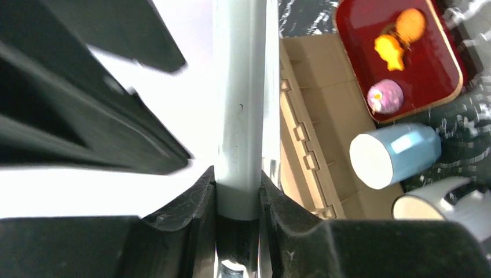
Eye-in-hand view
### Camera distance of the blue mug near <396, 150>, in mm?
331

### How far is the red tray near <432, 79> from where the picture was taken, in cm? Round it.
36

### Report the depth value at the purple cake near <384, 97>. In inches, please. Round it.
16

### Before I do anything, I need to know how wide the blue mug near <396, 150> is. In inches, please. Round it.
3

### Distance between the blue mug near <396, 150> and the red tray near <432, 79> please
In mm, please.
126

